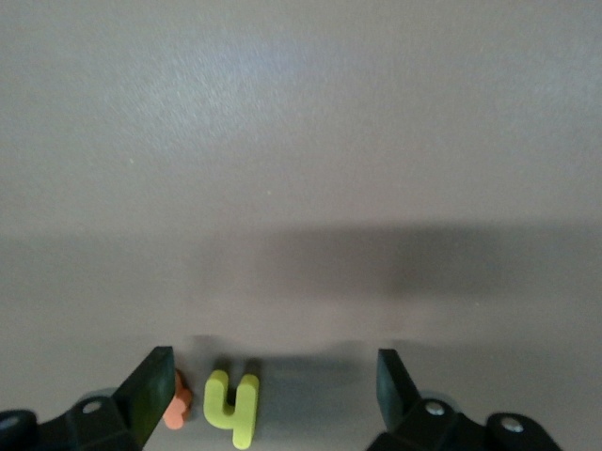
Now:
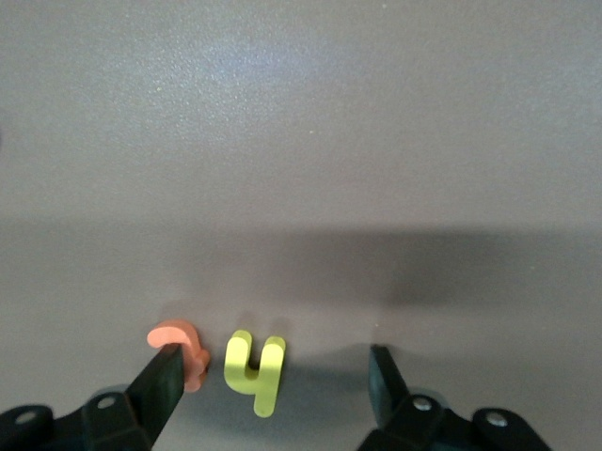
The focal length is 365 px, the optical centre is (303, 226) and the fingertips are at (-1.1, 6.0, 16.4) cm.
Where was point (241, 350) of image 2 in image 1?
[218, 391]
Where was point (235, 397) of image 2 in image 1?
[216, 432]
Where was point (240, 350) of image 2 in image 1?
[217, 391]
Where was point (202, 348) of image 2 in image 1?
[184, 385]
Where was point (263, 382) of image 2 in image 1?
[240, 418]
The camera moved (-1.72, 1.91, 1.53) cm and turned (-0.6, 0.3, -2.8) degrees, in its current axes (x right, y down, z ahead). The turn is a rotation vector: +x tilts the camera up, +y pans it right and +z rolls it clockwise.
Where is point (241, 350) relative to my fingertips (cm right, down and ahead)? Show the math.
In image 1: (218, 391)
Lens distortion: small
Corrected for the turn = (218, 391) rotated by (0.6, -0.3, 2.8) degrees = (209, 382)
Shift in x = 209 − 241 = -32 px
Pixels from centre = 209 − 303 = -94 px
Depth = (focal length × move right − pixels from centre × move ahead) / shift = (365 × (-1.72) − (-94) × 1.53) / (-32) = (-627.8 − (-143.82)) / (-32) = -483.98 / (-32) = 15.1 cm
Right of the camera = (x − centre x) × depth / focal length = (241 − 303) × 15.1 / 365 = -2.6 cm
Down from the camera = (y − centre y) × depth / focal length = (350 − 226) × 15.1 / 365 = 5.1 cm
From the fingertips = (right, down, depth) − fingertips = (-2.6, 5.1, 15.1) − (-1.1, 6.0, 16.4) = (-1.5, -0.9, -1.3) cm
Between the fingers? yes
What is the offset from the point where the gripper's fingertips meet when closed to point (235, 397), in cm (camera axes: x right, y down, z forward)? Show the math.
In image 1: (216, 432)
Lens distortion: small
Corrected for the turn = (216, 432) rotated by (0.6, -0.3, 2.8) degrees = (205, 423)
Shift in x = 205 − 235 = -30 px
Pixels from centre = 205 − 303 = -98 px
Depth = (focal length × move right − pixels from centre × move ahead) / shift = (365 × (-1.72) − (-98) × 1.53) / (-30) = (-627.8 − (-149.94)) / (-30) = -477.86 / (-30) = 15.9 cm
Right of the camera = (x − centre x) × depth / focal length = (235 − 303) × 15.9 / 365 = -3.0 cm
Down from the camera = (y − centre y) × depth / focal length = (397 − 226) × 15.9 / 365 = 7.4 cm
From the fingertips = (right, down, depth) − fingertips = (-3.0, 7.4, 15.9) − (-1.1, 6.0, 16.4) = (-1.9, 1.4, -0.5) cm
Between the fingers? maybe
